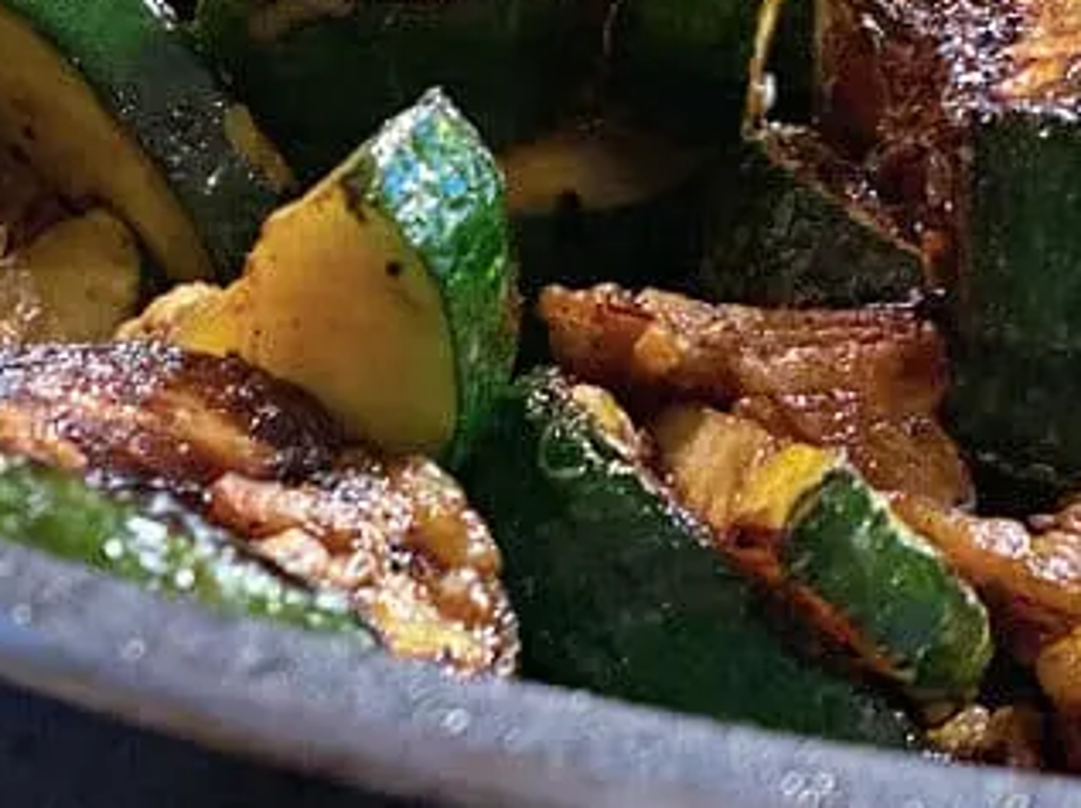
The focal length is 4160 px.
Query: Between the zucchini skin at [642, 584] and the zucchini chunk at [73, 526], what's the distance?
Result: 2 inches
